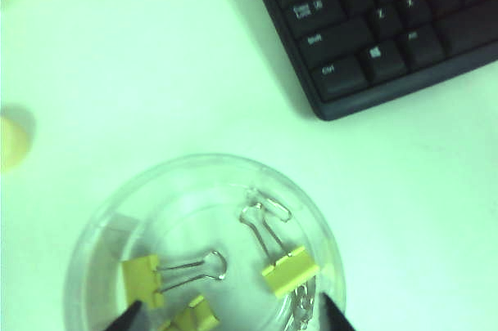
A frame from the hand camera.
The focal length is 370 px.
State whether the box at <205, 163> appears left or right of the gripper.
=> Left
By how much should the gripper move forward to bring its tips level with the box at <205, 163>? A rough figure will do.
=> 12 centimeters
